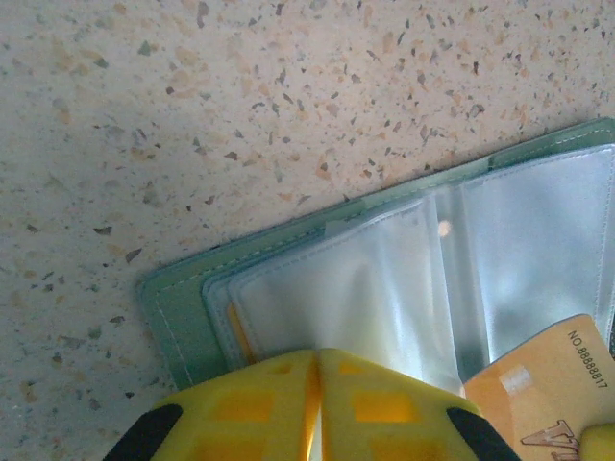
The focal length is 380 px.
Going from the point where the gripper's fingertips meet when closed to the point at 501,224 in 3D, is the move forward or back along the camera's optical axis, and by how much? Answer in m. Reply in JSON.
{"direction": "forward", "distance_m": 0.022}

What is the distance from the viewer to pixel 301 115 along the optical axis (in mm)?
89

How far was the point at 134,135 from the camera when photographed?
0.248 feet

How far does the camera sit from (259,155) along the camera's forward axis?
0.285 ft

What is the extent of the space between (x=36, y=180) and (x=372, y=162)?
2.95 inches

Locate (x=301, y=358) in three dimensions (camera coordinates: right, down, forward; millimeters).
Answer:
(-1, 28, 82)

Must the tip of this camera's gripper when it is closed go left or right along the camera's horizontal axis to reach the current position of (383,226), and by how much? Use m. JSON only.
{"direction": "right", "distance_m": 0.018}

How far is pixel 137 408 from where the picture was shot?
85mm

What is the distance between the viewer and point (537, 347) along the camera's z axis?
113 mm

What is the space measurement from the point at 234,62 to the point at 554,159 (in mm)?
104

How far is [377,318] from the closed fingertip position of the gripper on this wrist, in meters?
0.021

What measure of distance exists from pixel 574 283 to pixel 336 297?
100 millimetres

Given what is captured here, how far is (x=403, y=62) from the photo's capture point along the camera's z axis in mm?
98

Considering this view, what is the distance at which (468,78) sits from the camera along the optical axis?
0.108 m

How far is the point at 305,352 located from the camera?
0.085m

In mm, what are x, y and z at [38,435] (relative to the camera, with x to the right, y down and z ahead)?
(-56, 43, 78)

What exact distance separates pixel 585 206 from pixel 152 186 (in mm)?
141

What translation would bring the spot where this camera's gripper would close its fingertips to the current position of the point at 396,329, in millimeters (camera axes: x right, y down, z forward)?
(23, -7, 9)

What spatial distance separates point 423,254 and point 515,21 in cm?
7.6

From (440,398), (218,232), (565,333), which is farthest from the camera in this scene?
(565,333)

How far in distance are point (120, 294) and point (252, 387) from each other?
3.5 centimetres

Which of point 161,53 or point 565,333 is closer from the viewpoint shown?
point 161,53

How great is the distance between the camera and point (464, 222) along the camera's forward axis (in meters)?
0.109

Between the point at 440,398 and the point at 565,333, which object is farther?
the point at 565,333

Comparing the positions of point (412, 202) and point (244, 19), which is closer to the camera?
point (244, 19)

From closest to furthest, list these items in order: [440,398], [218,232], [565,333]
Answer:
[440,398]
[218,232]
[565,333]

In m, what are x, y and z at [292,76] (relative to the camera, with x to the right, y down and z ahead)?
(-0.003, -0.036, 0.087)
